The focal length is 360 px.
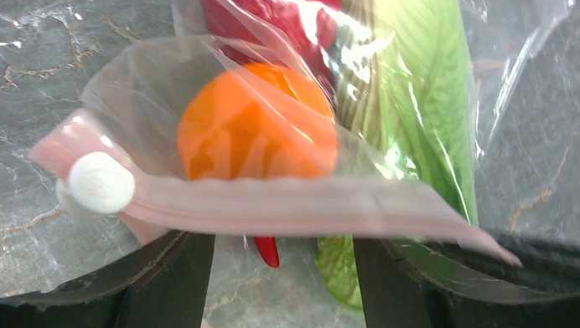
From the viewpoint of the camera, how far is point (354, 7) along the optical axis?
0.646 ft

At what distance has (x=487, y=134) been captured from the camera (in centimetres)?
32.0

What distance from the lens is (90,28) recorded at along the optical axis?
18.7 cm

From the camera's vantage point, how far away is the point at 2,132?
16.7 centimetres

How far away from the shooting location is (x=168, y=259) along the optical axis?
0.092 m

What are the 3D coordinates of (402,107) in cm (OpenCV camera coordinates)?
(6.2, -3.1, 20.2)

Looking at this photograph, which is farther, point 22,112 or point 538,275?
point 22,112

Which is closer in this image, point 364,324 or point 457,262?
point 457,262

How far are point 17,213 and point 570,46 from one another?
0.512 meters

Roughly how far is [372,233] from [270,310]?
126 mm

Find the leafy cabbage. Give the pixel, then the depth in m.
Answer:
(421, 94), 0.206 m

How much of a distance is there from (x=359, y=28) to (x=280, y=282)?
154mm

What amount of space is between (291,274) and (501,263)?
15.2 cm

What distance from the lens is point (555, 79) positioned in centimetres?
37.7

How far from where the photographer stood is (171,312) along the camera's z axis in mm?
92

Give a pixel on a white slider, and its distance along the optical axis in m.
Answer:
(100,182), 0.103 m

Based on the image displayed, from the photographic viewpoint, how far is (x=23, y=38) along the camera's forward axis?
17.4 cm

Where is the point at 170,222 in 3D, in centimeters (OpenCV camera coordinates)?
(-3.8, 1.9, 11.6)

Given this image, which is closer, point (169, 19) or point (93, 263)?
point (93, 263)
